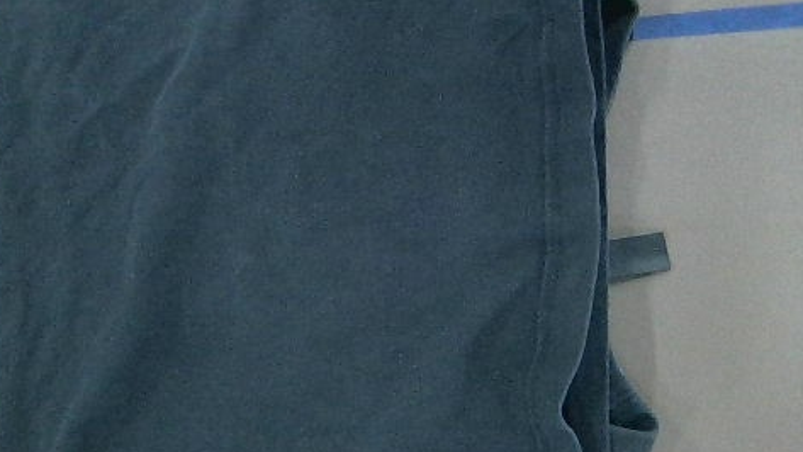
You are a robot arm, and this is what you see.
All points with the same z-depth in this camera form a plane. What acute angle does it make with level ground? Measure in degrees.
about 19°
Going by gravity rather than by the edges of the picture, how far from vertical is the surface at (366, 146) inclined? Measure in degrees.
about 88°
